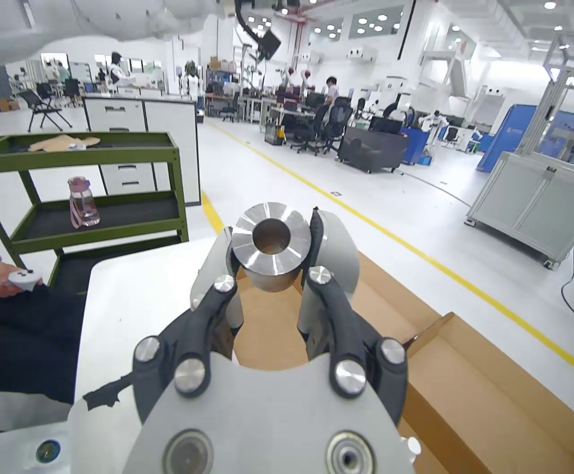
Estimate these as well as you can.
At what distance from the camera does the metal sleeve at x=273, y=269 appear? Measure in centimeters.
10.2 centimeters
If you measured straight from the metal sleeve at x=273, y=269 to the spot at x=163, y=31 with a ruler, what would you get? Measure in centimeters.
50.3 centimeters
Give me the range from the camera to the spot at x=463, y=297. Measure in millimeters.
1323 millimeters
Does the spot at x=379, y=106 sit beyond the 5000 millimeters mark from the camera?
No
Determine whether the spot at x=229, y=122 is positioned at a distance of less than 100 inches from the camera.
No
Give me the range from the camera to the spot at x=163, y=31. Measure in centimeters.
36.4 centimeters
